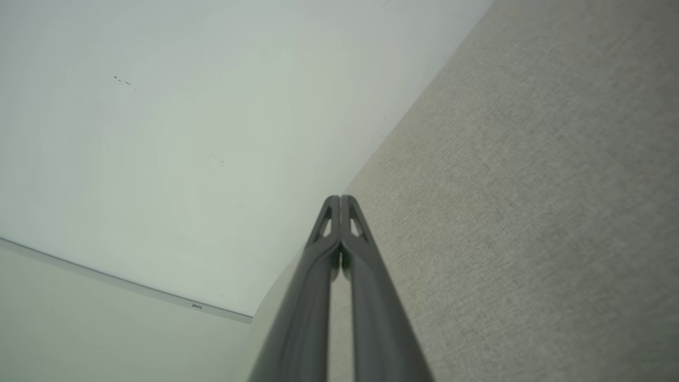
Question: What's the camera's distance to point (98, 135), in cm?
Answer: Depth: 62.3 cm.

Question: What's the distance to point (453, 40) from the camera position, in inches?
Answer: Approximately 19.2 in.

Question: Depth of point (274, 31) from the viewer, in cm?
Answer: Around 49.0 cm.

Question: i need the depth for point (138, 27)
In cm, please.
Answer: The camera is 49.0 cm from point (138, 27).

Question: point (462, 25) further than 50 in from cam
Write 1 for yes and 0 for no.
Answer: 0

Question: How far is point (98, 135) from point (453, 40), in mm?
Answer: About 838 mm.

